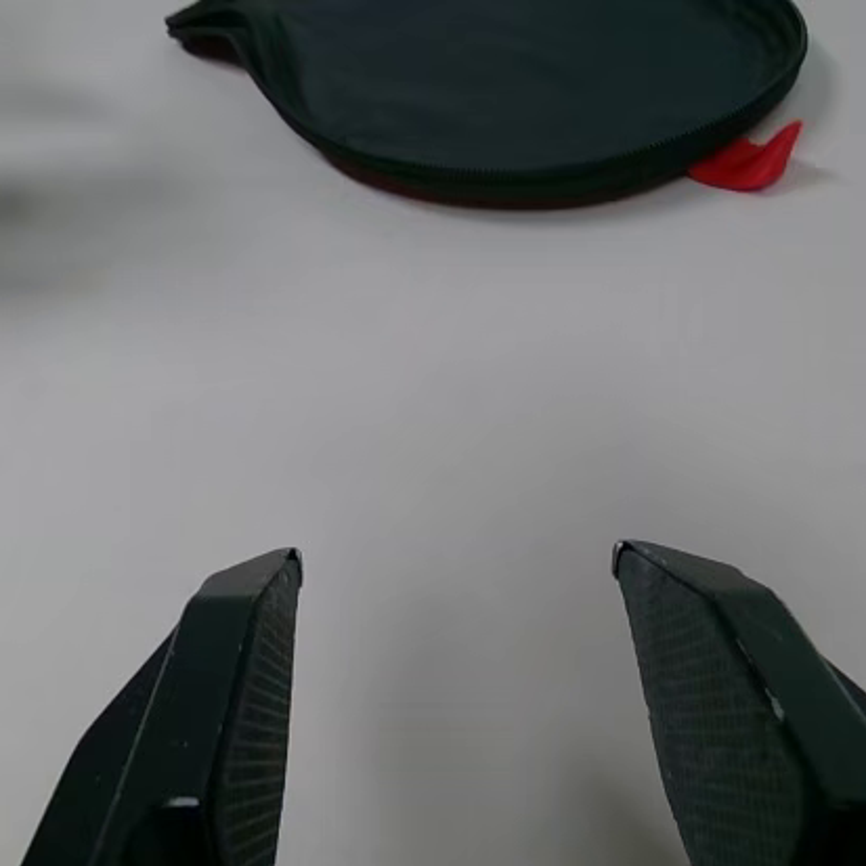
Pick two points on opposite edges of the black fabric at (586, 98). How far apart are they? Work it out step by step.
Actual span ≈ 17.0 cm
Opposite edges: (269, 98), (781, 98)
Span in pixels = 781 - 269 = 512 px
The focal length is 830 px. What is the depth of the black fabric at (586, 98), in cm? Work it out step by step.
Depth = focal length * actual span / span in pixels = 830 * 17.0 / 512 = 27.6 cm
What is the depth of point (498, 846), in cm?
10.6
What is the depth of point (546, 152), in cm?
26.2
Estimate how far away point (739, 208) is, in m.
0.241
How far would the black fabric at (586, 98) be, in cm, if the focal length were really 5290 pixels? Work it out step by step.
Depth = focal length * actual span / span in pixels = 5290 * 17.0 / 512 = 175.6 cm
